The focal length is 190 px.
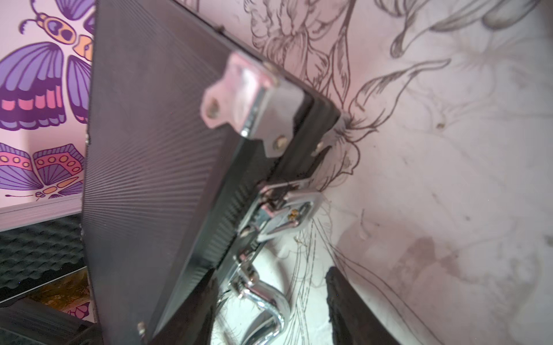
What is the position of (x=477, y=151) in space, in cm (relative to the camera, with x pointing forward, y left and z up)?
(6.7, -7.2, 0.6)

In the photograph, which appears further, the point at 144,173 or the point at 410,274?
the point at 144,173

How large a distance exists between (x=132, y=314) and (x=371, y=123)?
0.181m

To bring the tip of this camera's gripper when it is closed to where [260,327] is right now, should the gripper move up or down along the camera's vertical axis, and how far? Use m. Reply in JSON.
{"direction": "down", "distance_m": 0.052}

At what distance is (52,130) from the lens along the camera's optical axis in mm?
351

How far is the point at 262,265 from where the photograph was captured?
13.6 centimetres

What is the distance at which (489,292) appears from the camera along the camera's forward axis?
67 millimetres

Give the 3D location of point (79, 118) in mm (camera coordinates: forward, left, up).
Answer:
(359, 357, 87)

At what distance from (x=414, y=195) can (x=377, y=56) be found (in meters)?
0.058

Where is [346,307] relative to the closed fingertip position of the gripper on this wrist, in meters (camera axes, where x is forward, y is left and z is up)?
(-0.024, -0.027, 0.003)

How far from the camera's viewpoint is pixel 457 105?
70mm

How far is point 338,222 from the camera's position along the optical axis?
0.329ft

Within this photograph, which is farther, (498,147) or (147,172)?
(147,172)

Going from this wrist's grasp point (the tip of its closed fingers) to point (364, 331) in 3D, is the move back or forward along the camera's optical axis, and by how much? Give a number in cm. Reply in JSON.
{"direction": "back", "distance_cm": 3.5}

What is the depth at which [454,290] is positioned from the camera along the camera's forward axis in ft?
0.239

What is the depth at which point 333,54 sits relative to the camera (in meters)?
0.098

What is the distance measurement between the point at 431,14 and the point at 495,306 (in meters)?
0.101

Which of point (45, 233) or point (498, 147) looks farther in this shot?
point (45, 233)

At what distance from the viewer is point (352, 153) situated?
0.094 m

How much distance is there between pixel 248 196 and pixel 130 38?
11.6 cm

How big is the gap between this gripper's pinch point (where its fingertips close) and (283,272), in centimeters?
3.2

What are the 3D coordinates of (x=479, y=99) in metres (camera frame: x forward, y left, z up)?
(0.066, -0.072, 0.022)

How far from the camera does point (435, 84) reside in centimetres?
7.4

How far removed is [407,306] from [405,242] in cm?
2.6

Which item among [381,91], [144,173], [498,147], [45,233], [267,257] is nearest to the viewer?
[498,147]

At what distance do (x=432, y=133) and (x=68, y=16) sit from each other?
43.1cm

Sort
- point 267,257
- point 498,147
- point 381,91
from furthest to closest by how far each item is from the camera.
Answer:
1. point 267,257
2. point 381,91
3. point 498,147
